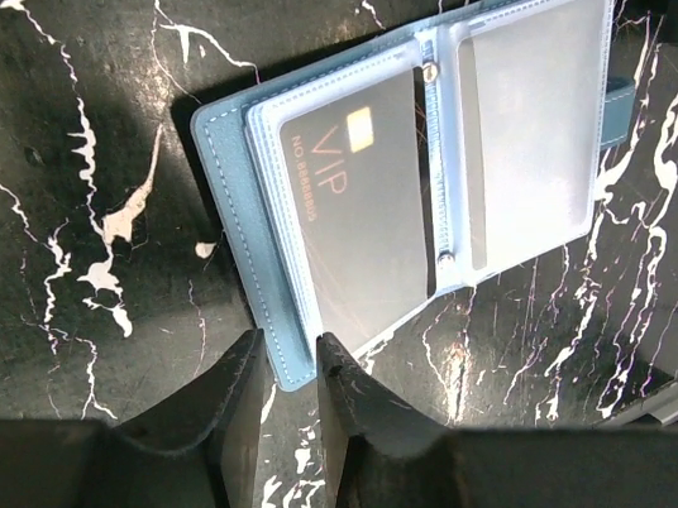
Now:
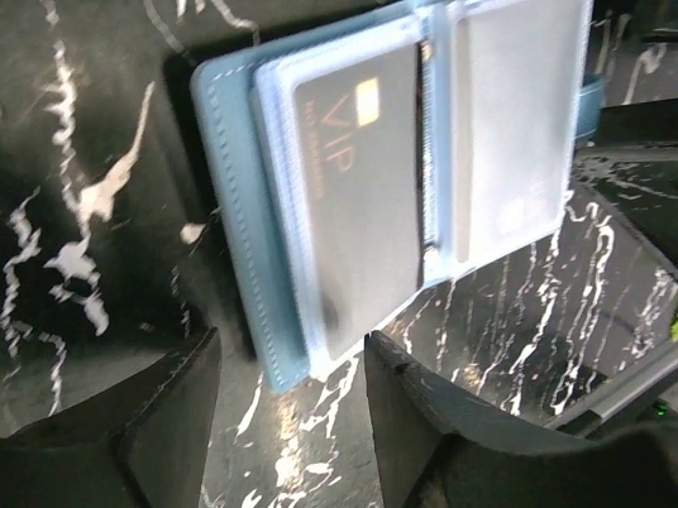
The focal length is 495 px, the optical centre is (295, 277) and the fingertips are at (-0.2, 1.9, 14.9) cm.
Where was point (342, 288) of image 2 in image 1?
[341, 298]
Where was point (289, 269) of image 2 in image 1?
[288, 282]
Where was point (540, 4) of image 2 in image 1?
[552, 16]
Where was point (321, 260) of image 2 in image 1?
[317, 275]
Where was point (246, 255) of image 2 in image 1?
[250, 271]
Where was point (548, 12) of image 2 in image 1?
[561, 23]
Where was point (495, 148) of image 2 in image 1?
[509, 159]
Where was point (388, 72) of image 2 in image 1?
[382, 99]
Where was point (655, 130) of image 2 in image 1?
out of view
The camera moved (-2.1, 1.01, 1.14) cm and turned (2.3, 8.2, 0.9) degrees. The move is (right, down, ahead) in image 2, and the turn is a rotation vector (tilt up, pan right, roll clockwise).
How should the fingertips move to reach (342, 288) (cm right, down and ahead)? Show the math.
In image 1: (341, 298)
Lens distortion: small
Corrected for the turn = (341, 298) rotated by (-2.3, -8.2, -0.9) degrees = (271, 318)
Parallax in x = 271 - 342 = -71 px
Pixels from centre = 271 - 295 = -24 px
Depth = (focal length * move right - pixels from centre * move ahead) / parallax = (495 * (-2.1) - (-24) * 1.14) / (-71) = (-1039.5 - (-27.36)) / (-71) = -1012.14 / (-71) = 14.3 cm
Right of the camera = (x - centre x) * depth / focal length = (342 - 295) * 14.3 / 495 = 1.4 cm
Down from the camera = (y - centre y) * depth / focal length = (288 - 277) * 14.3 / 495 = 0.3 cm
Offset = (right, down, depth) - fingertips = (1.4, 0.3, 14.3) - (-0.2, 1.9, 14.9) = (1.6, -1.6, -0.6) cm
Is that point where the fingertips would close? maybe
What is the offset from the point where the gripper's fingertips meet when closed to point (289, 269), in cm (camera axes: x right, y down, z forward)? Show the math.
In image 1: (288, 282)
Lens distortion: small
Corrected for the turn = (288, 282) rotated by (-2.3, -8.2, -0.9) degrees = (217, 303)
Parallax in x = 217 - 289 = -72 px
Pixels from centre = 217 - 295 = -78 px
Depth = (focal length * move right - pixels from centre * move ahead) / parallax = (495 * (-2.1) - (-78) * 1.14) / (-72) = (-1039.5 - (-88.92)) / (-72) = -950.58 / (-72) = 13.2 cm
Right of the camera = (x - centre x) * depth / focal length = (289 - 295) * 13.2 / 495 = -0.2 cm
Down from the camera = (y - centre y) * depth / focal length = (269 - 277) * 13.2 / 495 = -0.2 cm
Offset = (right, down, depth) - fingertips = (-0.2, -0.2, 13.2) - (-0.2, 1.9, 14.9) = (0.0, -2.1, -1.7) cm
Is that point where the fingertips would close? no
